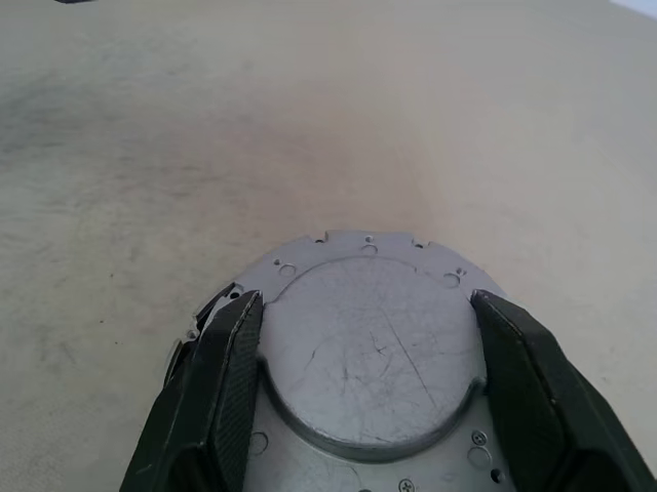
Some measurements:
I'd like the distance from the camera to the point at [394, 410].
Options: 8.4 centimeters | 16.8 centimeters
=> 8.4 centimeters
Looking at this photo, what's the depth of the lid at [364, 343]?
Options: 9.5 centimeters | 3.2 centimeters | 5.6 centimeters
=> 9.5 centimeters
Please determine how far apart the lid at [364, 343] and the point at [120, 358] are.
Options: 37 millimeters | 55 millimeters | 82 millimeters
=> 82 millimeters
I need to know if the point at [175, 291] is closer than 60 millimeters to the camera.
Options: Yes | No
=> No
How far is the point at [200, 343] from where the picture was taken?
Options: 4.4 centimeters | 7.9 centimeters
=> 7.9 centimeters
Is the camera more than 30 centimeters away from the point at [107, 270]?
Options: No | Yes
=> No
